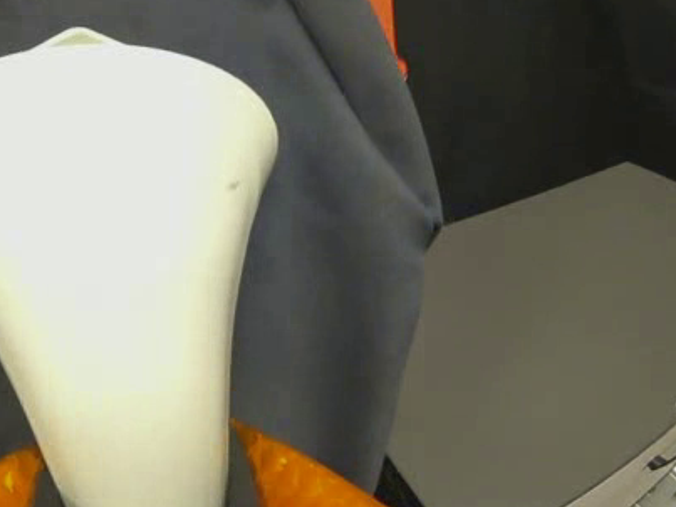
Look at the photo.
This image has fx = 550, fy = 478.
1. whats closer to the camera pixel column 61, row 455 or the grey tabletop at column 576, row 341
pixel column 61, row 455
2. If I'm looking through this camera, how far away is pixel column 398, row 413? Report lengths in mm. Roughly is fine.
roughly 339 mm
3. Range to pixel column 549, row 51? Report lengths in mm. Roughly is fine.
roughly 1254 mm
